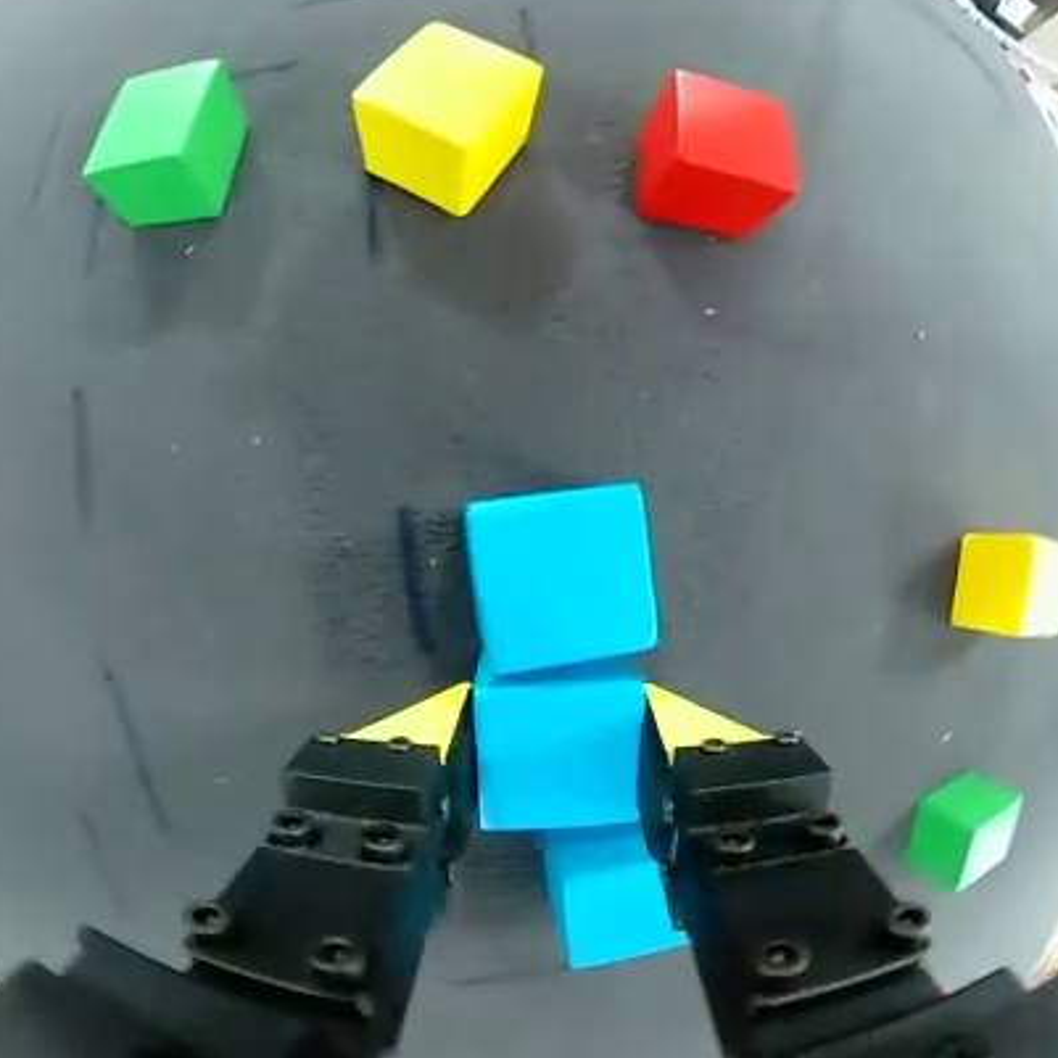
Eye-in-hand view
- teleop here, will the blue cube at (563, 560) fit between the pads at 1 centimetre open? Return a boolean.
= false
